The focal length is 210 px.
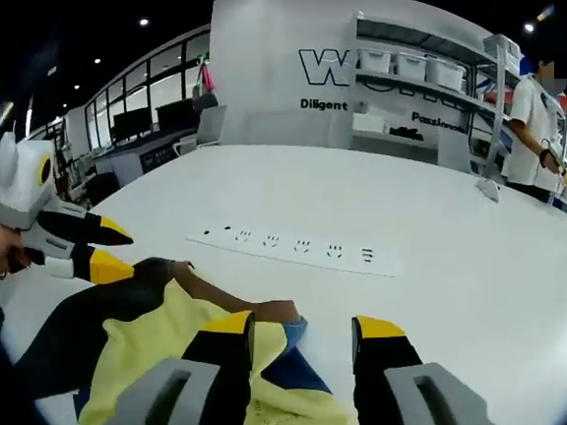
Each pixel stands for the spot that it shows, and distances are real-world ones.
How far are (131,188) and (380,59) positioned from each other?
6.363 feet

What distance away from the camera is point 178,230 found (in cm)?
30.8

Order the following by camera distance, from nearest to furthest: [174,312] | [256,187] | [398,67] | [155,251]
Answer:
[174,312], [155,251], [256,187], [398,67]

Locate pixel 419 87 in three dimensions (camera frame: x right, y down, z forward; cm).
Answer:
(122.6, -119.6, 135.6)

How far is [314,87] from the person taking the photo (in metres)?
2.050

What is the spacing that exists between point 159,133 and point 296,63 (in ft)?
5.983

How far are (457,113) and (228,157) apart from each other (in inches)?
103.47

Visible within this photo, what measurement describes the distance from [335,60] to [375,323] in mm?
2542

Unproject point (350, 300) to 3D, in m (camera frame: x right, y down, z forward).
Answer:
(0.067, 0.089, 0.188)

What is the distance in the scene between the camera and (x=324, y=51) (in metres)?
1.807

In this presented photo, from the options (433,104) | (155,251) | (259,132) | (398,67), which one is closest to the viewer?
(155,251)

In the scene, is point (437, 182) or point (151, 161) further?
point (151, 161)

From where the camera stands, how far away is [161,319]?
161mm

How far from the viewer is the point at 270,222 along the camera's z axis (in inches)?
12.52

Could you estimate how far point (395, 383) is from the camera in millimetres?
42

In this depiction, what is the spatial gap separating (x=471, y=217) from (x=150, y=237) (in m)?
0.623

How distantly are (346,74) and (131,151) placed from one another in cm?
238.9

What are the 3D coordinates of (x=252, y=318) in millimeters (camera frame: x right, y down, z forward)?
(-17, 54, 96)

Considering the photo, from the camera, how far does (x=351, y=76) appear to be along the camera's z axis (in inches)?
54.57

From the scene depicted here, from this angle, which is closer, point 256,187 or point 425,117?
point 256,187

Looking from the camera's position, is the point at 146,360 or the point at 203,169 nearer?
the point at 146,360

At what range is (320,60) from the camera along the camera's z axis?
187.5 centimetres

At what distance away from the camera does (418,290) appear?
185 mm
